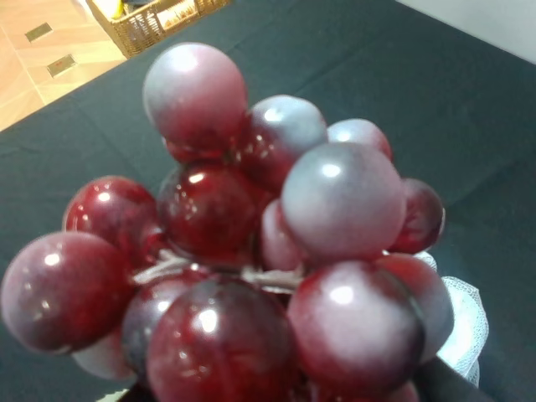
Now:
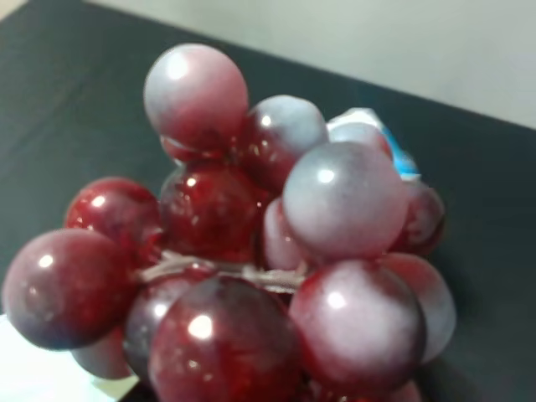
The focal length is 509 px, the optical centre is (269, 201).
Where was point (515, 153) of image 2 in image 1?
out of view
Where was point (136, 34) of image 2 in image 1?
[377, 14]
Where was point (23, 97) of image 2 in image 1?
[260, 56]
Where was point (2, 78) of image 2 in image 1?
[244, 35]
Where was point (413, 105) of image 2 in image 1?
out of view
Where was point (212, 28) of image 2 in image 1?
[460, 19]
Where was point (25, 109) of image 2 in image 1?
[260, 68]
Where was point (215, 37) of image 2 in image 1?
[460, 29]
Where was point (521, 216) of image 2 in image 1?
out of view
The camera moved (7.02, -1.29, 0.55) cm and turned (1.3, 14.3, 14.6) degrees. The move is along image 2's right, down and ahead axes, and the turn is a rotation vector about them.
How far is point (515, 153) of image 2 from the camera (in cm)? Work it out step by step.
Same point in image 1: out of view, so can't triangulate
Depth by eye ≈ 41.1 cm
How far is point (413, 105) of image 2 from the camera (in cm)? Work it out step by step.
Same point in image 1: out of view, so can't triangulate
Depth by eye ≈ 45.8 cm
